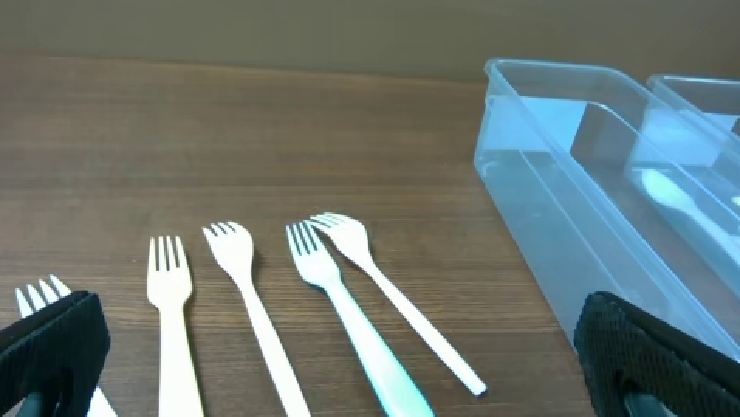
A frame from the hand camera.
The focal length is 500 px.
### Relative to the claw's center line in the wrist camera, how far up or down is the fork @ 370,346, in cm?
down: 15.7

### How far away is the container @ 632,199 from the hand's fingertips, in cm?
44.1

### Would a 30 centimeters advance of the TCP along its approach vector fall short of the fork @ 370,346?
No

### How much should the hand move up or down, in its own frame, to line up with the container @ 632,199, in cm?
down: 17.5

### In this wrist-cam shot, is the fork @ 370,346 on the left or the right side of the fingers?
right

